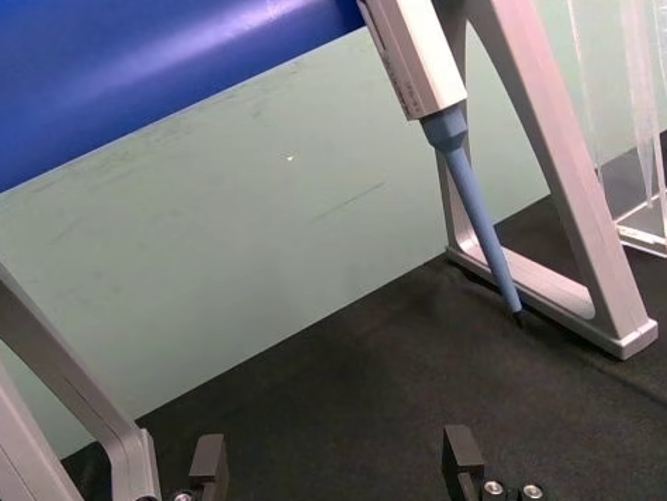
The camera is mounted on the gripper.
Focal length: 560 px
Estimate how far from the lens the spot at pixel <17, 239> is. 0.619 m
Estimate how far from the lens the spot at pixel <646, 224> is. 0.371 m
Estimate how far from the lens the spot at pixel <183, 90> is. 0.227 m
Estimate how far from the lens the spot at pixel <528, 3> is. 0.260 m
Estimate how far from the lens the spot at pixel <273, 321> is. 0.777 m
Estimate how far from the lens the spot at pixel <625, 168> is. 0.356 m
